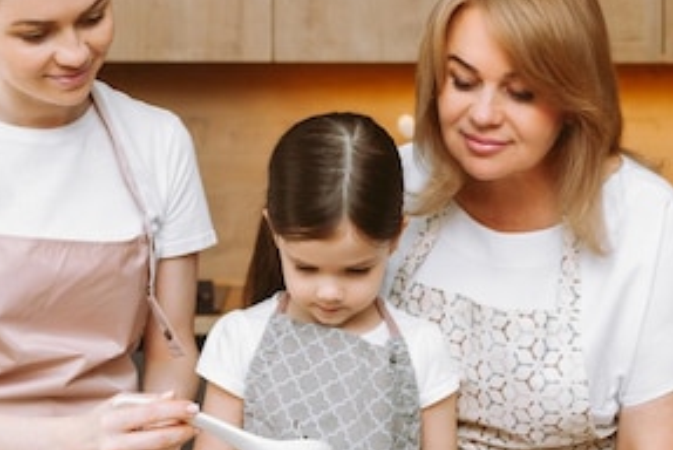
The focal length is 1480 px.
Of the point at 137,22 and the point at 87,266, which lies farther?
the point at 137,22

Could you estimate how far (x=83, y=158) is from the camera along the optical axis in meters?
1.65

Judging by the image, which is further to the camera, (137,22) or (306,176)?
(137,22)

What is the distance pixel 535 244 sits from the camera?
1.66 m

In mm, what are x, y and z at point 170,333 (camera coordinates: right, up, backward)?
(-185, -121, -1640)

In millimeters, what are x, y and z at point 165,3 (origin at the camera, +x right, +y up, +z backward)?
(-355, 457, -3107)

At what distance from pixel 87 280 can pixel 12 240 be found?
9 centimetres

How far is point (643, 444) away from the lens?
1578 millimetres

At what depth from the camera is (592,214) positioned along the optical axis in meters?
1.61

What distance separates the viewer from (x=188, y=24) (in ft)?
10.2

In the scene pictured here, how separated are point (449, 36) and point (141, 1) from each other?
1635 mm

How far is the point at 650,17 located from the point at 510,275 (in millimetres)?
1638

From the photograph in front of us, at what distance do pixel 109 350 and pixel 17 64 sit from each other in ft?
1.12

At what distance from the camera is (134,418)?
1.19 m

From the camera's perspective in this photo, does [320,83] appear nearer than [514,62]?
No

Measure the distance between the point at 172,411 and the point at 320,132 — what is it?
1.32 feet

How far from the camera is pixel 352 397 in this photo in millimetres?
1549

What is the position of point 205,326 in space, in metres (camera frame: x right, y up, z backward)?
(-0.25, -0.19, -2.80)

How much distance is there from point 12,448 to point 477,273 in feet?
1.94

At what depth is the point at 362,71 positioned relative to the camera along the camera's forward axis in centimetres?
342

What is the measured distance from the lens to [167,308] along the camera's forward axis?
1700mm
